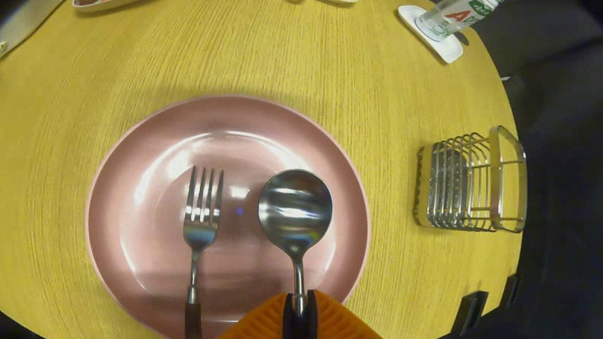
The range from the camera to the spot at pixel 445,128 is 28.5 cm.
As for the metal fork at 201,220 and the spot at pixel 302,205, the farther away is the metal fork at 201,220.
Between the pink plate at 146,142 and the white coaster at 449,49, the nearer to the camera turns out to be the pink plate.
